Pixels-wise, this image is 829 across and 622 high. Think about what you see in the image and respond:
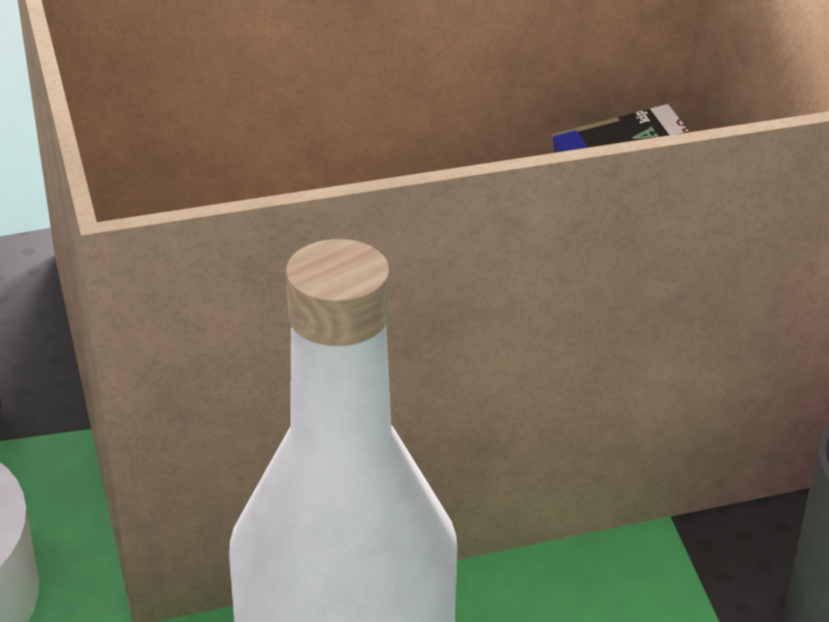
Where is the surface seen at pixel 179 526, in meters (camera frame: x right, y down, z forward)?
(-0.104, 0.095, 0.764)

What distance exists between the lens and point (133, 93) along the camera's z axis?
3.162ft

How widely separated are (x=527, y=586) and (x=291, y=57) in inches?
13.39

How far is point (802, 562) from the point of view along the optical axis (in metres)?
0.763

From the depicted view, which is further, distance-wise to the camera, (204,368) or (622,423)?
(622,423)

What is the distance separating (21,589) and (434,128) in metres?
0.393

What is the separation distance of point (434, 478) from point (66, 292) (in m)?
0.249

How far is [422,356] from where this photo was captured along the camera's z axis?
2.443 feet

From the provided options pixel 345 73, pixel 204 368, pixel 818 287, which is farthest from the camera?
pixel 345 73

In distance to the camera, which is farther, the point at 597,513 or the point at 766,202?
the point at 597,513

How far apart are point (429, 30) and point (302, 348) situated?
511 millimetres

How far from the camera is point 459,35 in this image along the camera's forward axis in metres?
1.000

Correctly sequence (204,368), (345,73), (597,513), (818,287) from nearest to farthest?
(204,368)
(818,287)
(597,513)
(345,73)

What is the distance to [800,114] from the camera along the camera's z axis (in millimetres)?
928

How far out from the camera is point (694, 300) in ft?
2.526

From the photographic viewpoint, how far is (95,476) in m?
0.872

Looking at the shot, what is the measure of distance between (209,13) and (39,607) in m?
0.339

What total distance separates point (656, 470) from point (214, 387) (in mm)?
231

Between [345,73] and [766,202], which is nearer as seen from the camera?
[766,202]

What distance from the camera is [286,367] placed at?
727 millimetres

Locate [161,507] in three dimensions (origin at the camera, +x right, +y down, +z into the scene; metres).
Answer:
(-0.110, 0.085, 0.755)

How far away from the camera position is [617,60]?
3.420ft

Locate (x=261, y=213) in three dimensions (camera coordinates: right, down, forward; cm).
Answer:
(-6.0, -3.8, 67.6)
